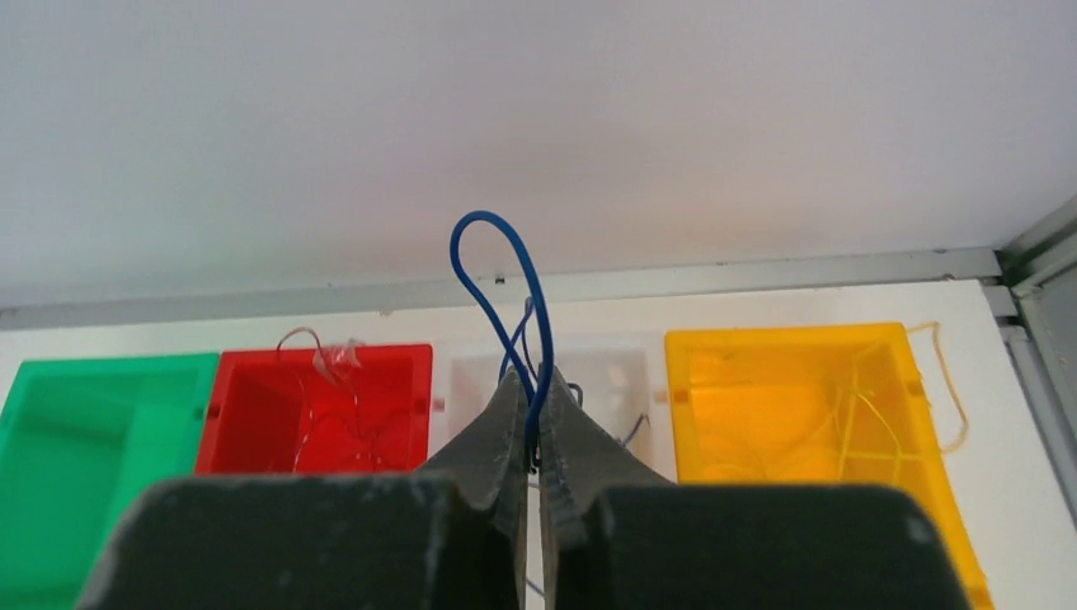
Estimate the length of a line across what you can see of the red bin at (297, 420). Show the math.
Real span: about 12.2 cm
Edge pixels: (207, 413), (428, 407)
Span in pixels = sqrt((428 - 207)^2 + (413 - 407)^2) = 221 px
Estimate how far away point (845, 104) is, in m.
0.255
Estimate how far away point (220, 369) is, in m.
0.298
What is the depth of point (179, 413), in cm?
36.8
